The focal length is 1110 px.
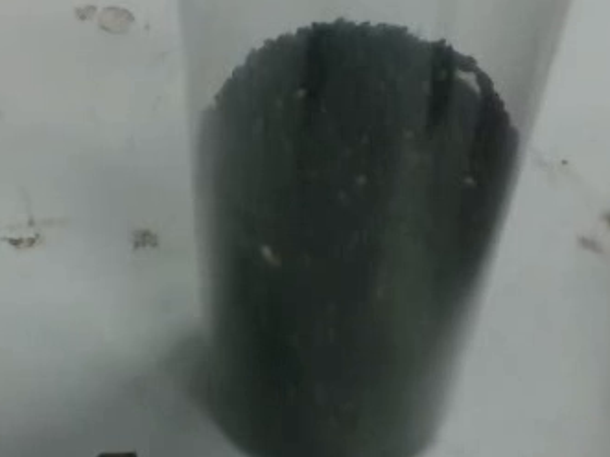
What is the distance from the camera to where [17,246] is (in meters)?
0.313

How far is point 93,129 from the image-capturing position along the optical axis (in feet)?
1.122

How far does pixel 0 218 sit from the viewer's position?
319 millimetres

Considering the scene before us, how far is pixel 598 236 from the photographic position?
32.1cm

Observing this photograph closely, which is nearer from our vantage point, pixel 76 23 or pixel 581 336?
pixel 581 336

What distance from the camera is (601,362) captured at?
29.6 cm

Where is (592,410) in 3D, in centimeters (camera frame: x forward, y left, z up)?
(28.6, -7.1, -4.6)

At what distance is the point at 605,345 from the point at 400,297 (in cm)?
10.0

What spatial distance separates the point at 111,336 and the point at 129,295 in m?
0.014

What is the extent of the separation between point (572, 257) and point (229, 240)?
0.436ft

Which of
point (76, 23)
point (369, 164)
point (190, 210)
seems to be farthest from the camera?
point (76, 23)

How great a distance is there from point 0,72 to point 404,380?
0.184 metres

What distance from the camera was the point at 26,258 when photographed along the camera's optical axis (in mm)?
310

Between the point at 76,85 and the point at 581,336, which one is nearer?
the point at 581,336

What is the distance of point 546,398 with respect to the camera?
288 mm

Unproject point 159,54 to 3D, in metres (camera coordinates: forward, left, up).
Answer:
(0.364, 0.047, 0.057)

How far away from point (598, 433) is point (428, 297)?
0.082m

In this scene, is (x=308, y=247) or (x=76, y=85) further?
(x=76, y=85)

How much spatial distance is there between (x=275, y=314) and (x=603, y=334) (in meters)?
0.114

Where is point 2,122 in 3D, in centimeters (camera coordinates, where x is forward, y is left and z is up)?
(34.3, 9.4, 3.3)

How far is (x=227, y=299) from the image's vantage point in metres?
0.236

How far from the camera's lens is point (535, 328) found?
301 mm

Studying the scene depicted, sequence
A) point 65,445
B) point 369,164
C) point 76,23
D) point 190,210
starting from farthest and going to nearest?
1. point 76,23
2. point 190,210
3. point 65,445
4. point 369,164
